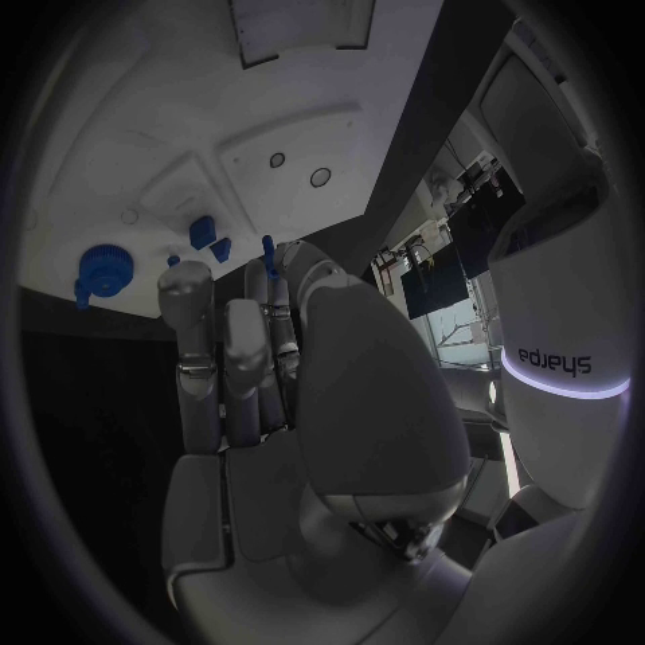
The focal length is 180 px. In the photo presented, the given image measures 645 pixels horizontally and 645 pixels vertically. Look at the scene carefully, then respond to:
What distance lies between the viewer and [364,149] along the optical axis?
0.472 ft

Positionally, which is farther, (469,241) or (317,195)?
(469,241)

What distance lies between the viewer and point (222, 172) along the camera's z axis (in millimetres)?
105

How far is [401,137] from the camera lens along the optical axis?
0.140 m

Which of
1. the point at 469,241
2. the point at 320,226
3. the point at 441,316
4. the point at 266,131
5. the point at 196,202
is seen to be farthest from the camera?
the point at 441,316

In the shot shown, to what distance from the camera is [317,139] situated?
0.373 ft

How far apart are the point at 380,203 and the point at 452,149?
870 mm

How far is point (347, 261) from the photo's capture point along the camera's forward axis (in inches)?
16.81

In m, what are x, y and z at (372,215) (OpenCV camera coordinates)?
(0.093, -0.143, 0.278)

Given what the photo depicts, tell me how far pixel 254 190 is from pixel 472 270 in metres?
1.273

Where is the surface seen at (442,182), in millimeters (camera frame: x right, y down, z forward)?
(686, -612, 737)

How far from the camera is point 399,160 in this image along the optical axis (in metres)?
0.173

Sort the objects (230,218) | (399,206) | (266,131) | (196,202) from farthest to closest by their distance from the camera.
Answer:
1. (399,206)
2. (230,218)
3. (196,202)
4. (266,131)

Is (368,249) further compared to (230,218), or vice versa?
(368,249)

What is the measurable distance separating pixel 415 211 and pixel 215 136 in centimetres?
128.1

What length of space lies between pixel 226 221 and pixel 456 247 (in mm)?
1340

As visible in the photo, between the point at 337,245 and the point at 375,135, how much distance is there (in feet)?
0.641

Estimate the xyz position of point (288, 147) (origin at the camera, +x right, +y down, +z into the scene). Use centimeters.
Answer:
(-2.2, -10.5, 11.1)

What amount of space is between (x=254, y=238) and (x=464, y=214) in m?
1.253

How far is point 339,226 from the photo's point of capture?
0.265 metres

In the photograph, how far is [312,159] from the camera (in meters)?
0.130

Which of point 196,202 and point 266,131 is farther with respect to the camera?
point 196,202

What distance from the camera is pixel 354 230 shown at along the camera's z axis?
29.9cm
